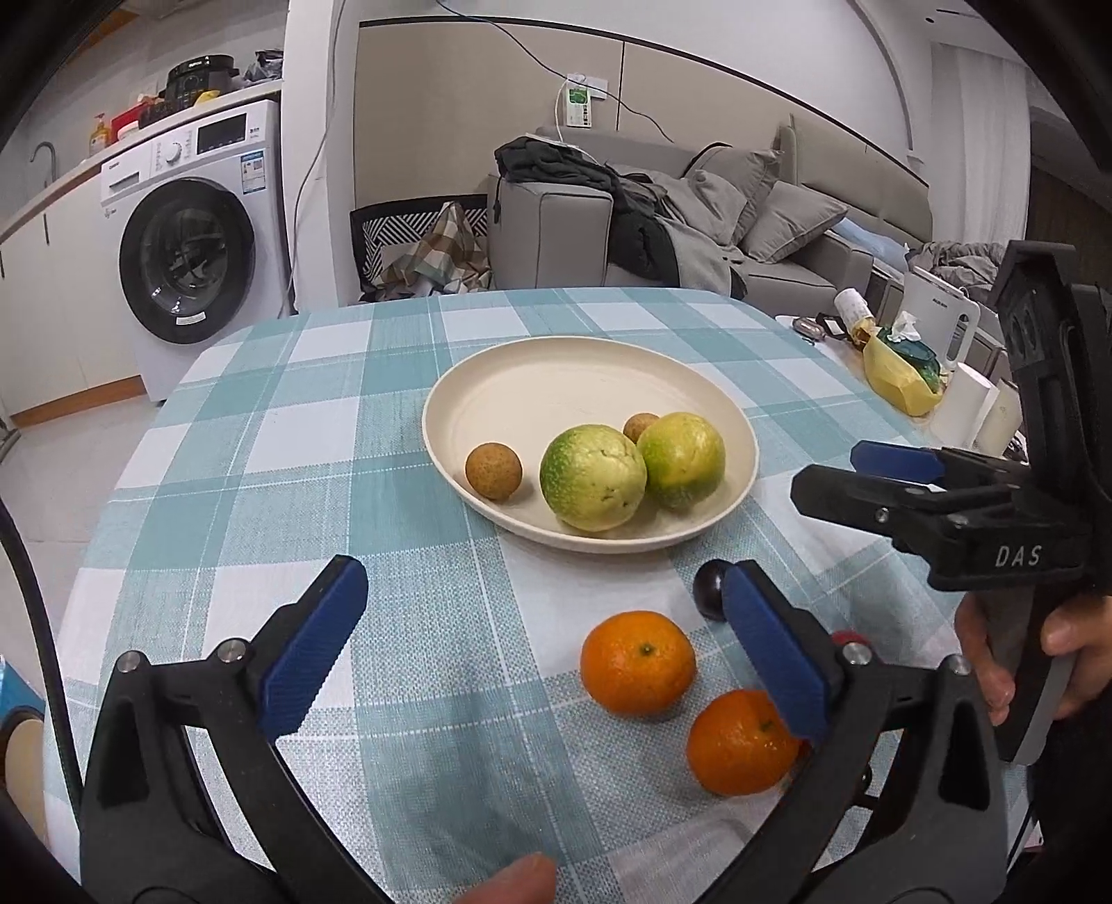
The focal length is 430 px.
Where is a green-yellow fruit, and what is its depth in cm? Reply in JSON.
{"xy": [592, 472], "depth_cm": 21.4}
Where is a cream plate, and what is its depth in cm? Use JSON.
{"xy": [515, 393], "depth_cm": 35.3}
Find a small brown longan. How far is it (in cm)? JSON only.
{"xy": [492, 469], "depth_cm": 24.6}
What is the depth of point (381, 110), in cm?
130.5
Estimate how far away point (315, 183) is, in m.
1.020
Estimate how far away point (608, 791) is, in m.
0.132
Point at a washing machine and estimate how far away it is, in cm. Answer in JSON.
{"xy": [226, 259], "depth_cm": 98.1}
